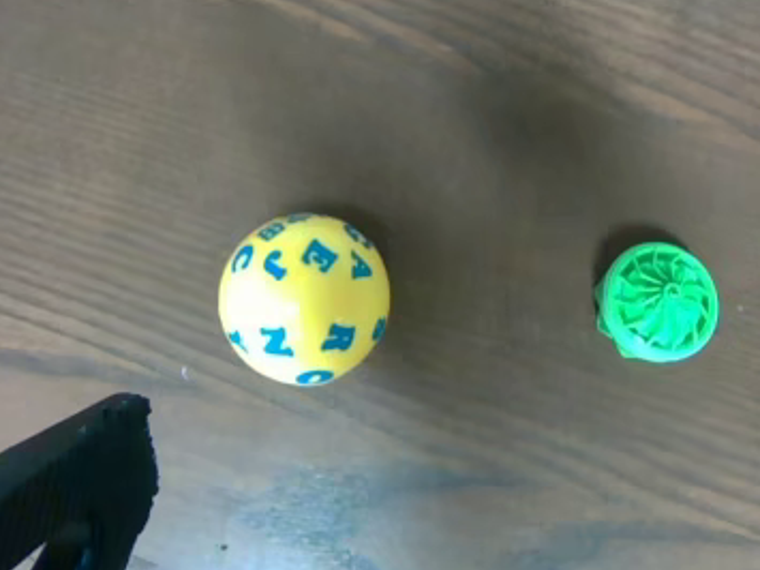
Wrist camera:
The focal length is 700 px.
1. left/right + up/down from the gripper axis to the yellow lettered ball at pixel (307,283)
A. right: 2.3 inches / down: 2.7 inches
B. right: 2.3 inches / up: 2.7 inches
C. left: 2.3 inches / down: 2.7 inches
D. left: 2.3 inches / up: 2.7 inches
C
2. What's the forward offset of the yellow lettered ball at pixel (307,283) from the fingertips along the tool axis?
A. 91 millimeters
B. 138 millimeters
B
